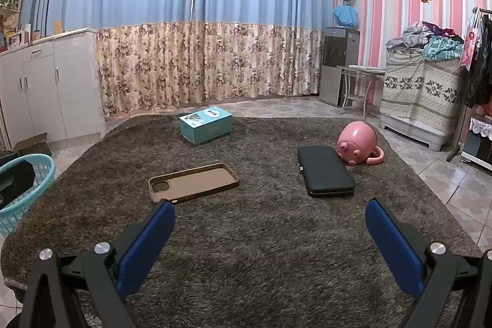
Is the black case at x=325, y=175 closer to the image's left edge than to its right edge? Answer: no
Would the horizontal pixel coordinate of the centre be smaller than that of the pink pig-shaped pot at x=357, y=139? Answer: yes
